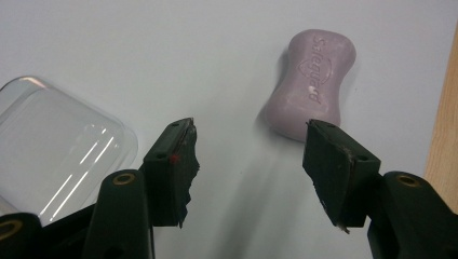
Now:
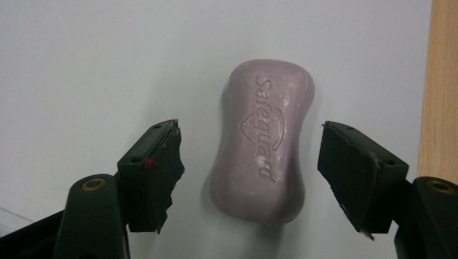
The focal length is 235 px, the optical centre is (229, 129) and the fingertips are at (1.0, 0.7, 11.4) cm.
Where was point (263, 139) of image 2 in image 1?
[314, 76]
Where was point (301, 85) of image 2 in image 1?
[347, 47]
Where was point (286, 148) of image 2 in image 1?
[331, 85]
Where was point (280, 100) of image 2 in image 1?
[330, 53]
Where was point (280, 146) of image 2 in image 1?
[327, 82]
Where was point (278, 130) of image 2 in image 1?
[326, 71]
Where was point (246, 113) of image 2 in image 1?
[303, 59]
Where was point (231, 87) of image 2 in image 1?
[291, 47]
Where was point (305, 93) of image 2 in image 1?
[349, 53]
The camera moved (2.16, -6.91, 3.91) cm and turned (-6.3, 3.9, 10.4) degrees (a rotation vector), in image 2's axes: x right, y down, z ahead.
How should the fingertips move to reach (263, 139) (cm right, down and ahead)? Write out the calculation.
Match in image 1: (314, 76)
Lens distortion: small
With the camera's turn undone = (314, 76) rotated by (6.3, -3.9, -10.4) degrees = (286, 36)
Parallax in y = 36 - 139 = -103 px
Pixels from centre = 36 - 129 = -93 px
Depth = (focal length * move down - pixels from centre * move ahead) / parallax = (235 * (-6.91) - (-93) * 3.91) / (-103) = (-1623.85 - (-363.63)) / (-103) = -1260.22 / (-103) = 12.2 cm
Right of the camera = (x - centre x) * depth / focal length = (263 - 229) * 12.2 / 235 = 1.8 cm
Down from the camera = (y - centre y) * depth / focal length = (139 - 129) * 12.2 / 235 = 0.5 cm
From the fingertips = (right, down, depth) - fingertips = (1.8, 0.5, 12.2) - (1.0, 0.7, 11.4) = (0.8, -0.2, 0.8) cm
If I closed now, would that point be between the fingertips? maybe
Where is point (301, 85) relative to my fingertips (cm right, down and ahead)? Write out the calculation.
Match in image 1: (347, 47)
Lens distortion: small
With the camera's turn undone = (347, 47) rotated by (6.3, -3.9, -10.4) degrees = (314, 0)
Parallax in y = 0 - 85 = -85 px
Pixels from centre = 0 - 129 = -129 px
Depth = (focal length * move down - pixels from centre * move ahead) / parallax = (235 * (-6.91) - (-129) * 3.91) / (-85) = (-1623.85 - (-504.39)) / (-85) = -1119.46 / (-85) = 13.2 cm
Right of the camera = (x - centre x) * depth / focal length = (301 - 229) * 13.2 / 235 = 4.0 cm
Down from the camera = (y - centre y) * depth / focal length = (85 - 129) * 13.2 / 235 = -2.5 cm
From the fingertips = (right, down, depth) - fingertips = (4.0, -2.5, 13.2) - (1.0, 0.7, 11.4) = (3.0, -3.2, 1.8) cm
If I closed now, would that point be between the fingertips? no
